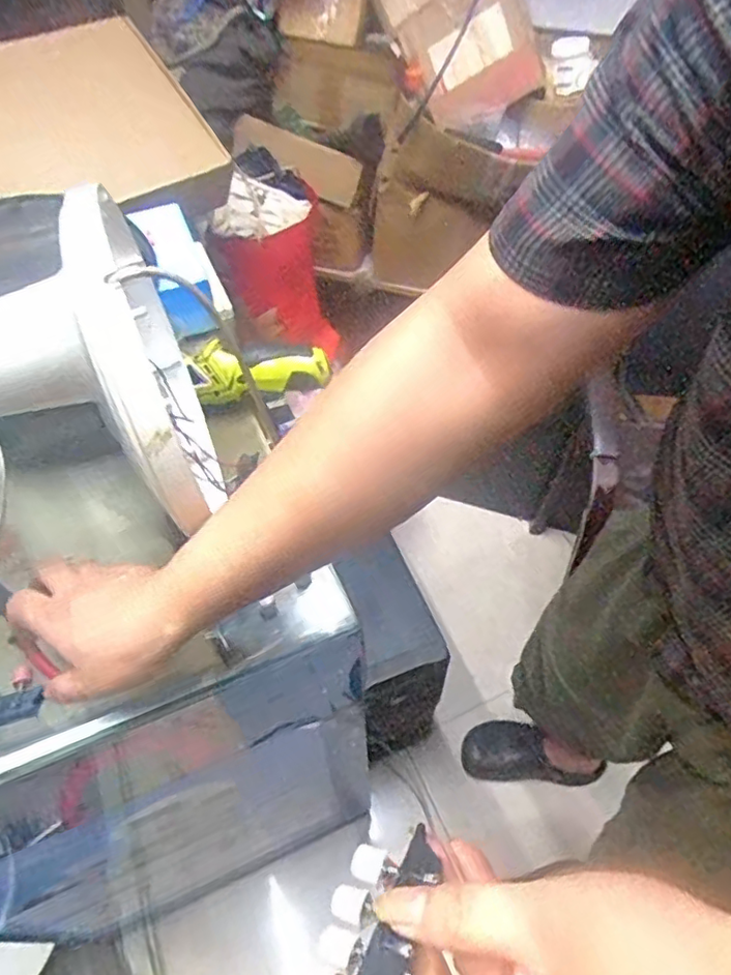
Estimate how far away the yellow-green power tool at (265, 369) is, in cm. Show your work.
Edges: (190, 376), (324, 353)
True span parallel to the image plane: about 13.9 cm
Span in the image = sqrt((324 - 190)^2 + (376 - 353)^2) = 136 px
Focal length: about 610 px
Depth = focal length * true span / span in the image = 610 * 13.9 / 136 = 62.3 cm
